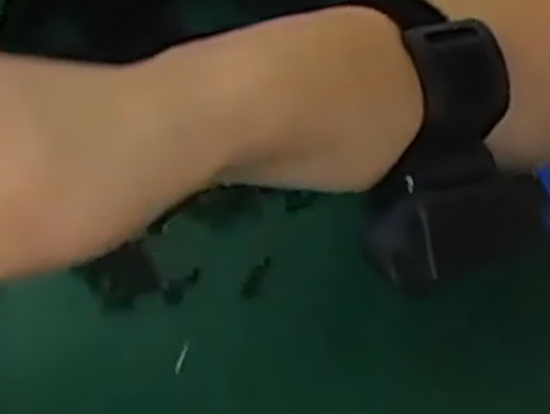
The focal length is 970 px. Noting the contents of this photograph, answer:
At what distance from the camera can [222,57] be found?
269mm

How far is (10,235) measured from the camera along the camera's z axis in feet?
0.759

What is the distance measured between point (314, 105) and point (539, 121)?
0.337ft

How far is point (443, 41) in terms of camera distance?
30.7cm

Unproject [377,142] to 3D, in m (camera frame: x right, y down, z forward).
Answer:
(0.032, -0.020, 0.299)

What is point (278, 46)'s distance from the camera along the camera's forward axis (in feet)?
0.926

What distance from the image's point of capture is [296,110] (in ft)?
0.906

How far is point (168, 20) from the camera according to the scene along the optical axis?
0.431 metres

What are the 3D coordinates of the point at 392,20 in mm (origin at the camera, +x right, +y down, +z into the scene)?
(37, -59, 305)

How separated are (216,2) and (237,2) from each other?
0.011 m

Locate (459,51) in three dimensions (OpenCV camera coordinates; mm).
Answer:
(59, -50, 309)

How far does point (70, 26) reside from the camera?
0.413 meters

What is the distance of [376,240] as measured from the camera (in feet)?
1.020

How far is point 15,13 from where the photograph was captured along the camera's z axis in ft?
1.334

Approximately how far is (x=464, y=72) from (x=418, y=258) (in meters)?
0.061
